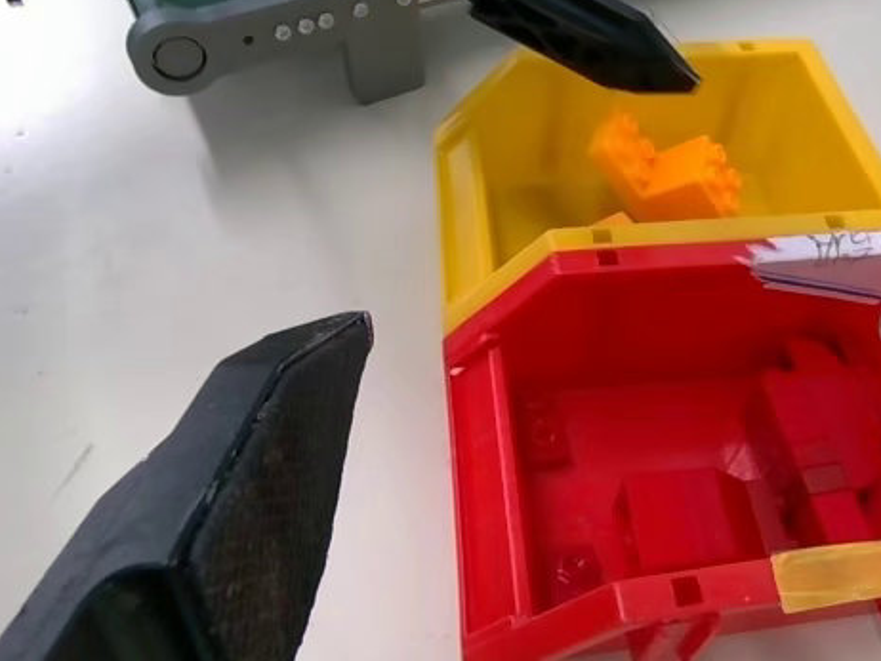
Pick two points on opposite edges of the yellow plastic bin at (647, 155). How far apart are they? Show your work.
Actual size: about 17.7 cm
Edge pixels: (440, 200), (850, 111)
Size in pixels = sqrt((850 - 440)^2 + (200 - 111)^2) = 420 px
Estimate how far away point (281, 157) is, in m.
0.383
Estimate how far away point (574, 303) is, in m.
0.253
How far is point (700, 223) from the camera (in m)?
0.260
